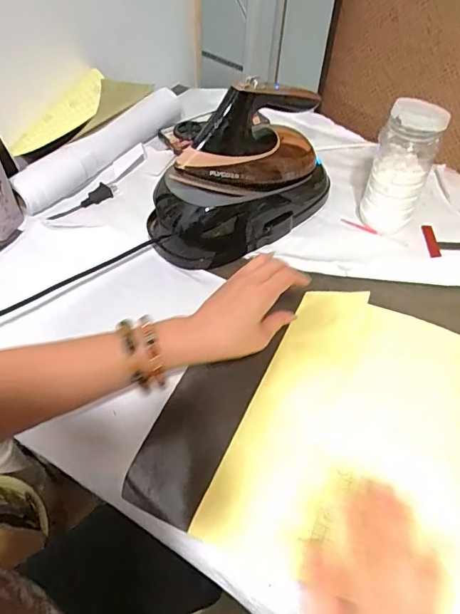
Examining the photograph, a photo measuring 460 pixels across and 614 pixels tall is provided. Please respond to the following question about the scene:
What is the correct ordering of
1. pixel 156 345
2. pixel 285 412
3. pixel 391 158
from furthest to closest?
1. pixel 391 158
2. pixel 285 412
3. pixel 156 345

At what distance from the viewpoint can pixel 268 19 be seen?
80.9 centimetres

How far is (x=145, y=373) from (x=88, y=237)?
337 mm

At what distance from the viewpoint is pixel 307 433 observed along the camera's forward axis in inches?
18.40

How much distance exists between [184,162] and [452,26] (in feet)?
1.578

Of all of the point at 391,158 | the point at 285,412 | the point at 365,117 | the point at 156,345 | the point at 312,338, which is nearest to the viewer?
the point at 156,345

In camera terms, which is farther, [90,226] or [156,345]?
[90,226]

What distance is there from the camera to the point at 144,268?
2.170 ft

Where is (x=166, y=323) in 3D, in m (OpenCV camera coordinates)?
(-0.064, 0.016, 0.472)

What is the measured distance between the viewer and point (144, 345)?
442 mm

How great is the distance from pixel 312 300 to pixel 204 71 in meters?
0.681

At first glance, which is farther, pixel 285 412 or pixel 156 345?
pixel 285 412

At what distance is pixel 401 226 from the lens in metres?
0.686

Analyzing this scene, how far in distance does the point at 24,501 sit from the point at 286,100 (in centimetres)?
92.4

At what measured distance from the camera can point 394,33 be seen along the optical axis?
29.44 inches

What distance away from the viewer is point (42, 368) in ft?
1.365

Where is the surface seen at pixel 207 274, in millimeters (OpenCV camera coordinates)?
(-31, -45, 643)

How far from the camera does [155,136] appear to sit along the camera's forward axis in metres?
0.876

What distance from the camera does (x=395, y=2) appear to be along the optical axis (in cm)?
71.6

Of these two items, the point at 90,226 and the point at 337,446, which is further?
the point at 90,226

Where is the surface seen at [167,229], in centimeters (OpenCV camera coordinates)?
(-9.3, -11.7, 69.2)

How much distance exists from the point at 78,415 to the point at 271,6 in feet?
2.402

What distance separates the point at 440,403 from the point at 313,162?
1.264 feet
